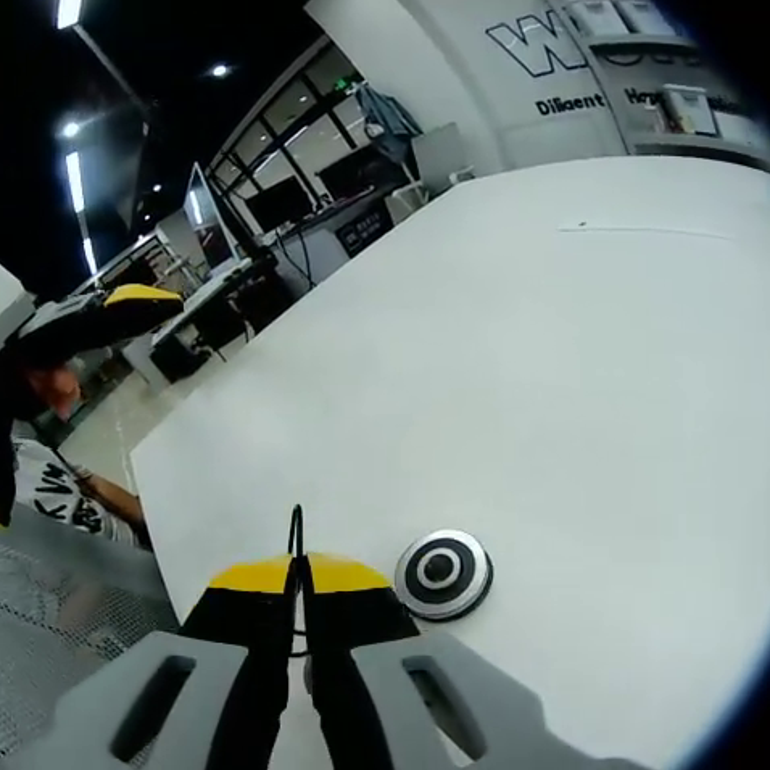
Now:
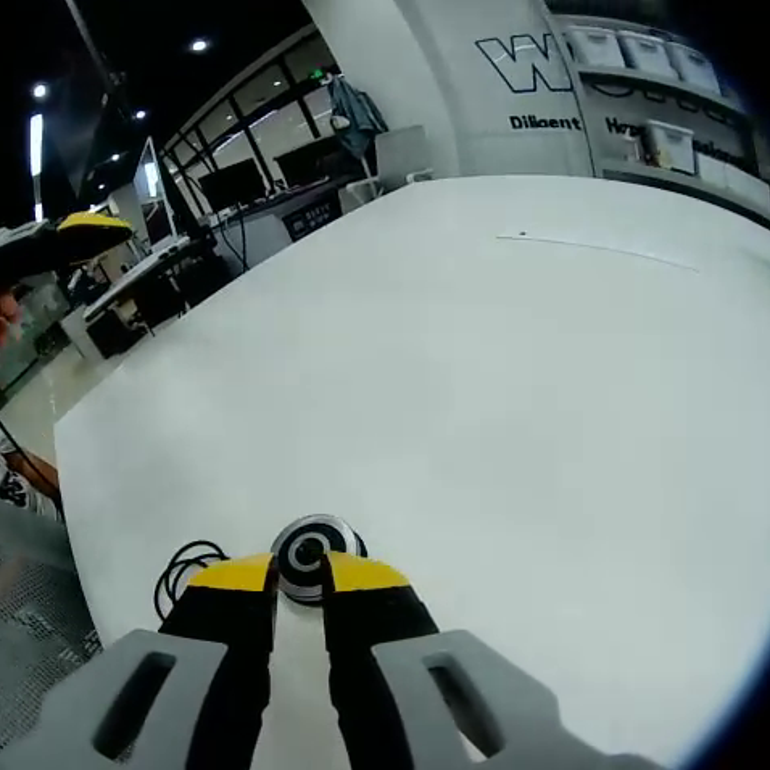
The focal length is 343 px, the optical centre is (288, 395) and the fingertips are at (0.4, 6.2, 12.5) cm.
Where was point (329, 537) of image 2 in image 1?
[457, 550]
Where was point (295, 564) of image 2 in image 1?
[424, 581]
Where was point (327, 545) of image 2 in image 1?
[457, 562]
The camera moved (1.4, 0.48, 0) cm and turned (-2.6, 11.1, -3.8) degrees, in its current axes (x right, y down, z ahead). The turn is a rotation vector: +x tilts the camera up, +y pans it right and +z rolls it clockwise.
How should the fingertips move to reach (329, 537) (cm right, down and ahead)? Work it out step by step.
Match in image 1: (457, 550)
Lens distortion: too large to triangulate
Estimated depth ~ 13.8 cm
Right of the camera ~ 1.8 cm
Down from the camera ~ 6.1 cm
From the fingertips = (right, down, depth) - fingertips = (1.8, 6.1, 13.8) - (0.4, 6.2, 12.5) = (1.4, -0.1, 1.3) cm
Is that point where the fingertips would close? maybe
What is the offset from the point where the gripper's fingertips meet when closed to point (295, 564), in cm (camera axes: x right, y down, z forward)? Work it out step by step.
Match in image 1: (424, 581)
Lens distortion: too large to triangulate
Estimated depth ~ 13.3 cm
Right of the camera ~ 0.3 cm
Down from the camera ~ 7.2 cm
From the fingertips = (right, down, depth) - fingertips = (0.3, 7.2, 13.3) - (0.4, 6.2, 12.5) = (-0.1, 1.0, 0.8) cm
Is that point where the fingertips would close? maybe
